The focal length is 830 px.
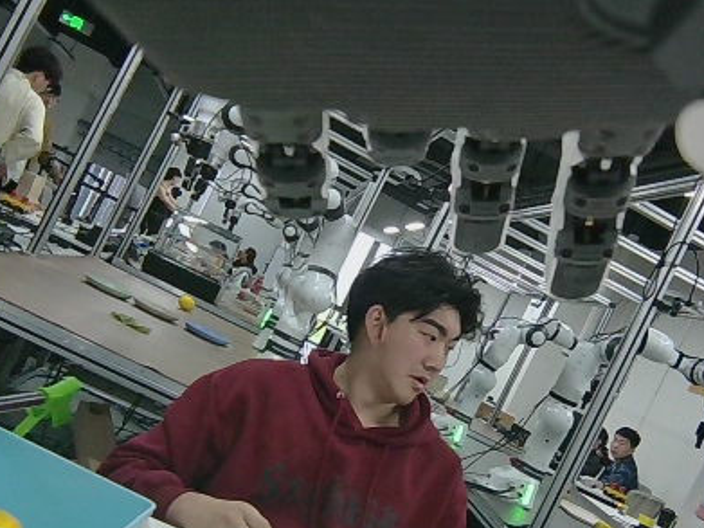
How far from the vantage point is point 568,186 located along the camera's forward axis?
0.202 m

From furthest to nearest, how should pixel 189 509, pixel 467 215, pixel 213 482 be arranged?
pixel 213 482, pixel 189 509, pixel 467 215

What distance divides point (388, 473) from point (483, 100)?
136.5cm

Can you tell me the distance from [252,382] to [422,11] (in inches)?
54.99

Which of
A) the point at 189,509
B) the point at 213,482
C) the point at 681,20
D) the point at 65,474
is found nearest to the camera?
the point at 681,20

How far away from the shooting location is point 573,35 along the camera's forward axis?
0.091 meters

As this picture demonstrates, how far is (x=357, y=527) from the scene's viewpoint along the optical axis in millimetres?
1358

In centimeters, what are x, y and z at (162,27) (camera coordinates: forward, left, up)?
(9.9, 2.1, 2.7)

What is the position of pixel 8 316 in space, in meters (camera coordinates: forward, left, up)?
(2.106, 0.842, -0.131)

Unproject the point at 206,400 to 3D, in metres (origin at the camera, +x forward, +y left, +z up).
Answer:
(1.428, 0.248, -0.234)

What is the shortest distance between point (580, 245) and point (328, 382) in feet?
4.148

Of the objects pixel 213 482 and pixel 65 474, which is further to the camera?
pixel 213 482

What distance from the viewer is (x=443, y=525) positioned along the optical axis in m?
1.418

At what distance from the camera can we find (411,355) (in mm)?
1376

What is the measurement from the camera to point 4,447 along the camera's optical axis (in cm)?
88.1

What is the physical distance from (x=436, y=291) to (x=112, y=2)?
1.289 m

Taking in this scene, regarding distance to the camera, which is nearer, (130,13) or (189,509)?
(130,13)

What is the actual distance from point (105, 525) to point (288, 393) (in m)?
0.607

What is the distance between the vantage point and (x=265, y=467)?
137.5 cm

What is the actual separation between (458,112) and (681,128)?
0.089 ft

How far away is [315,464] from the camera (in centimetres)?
138.7

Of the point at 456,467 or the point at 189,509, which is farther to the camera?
the point at 456,467

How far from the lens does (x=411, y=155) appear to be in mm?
196
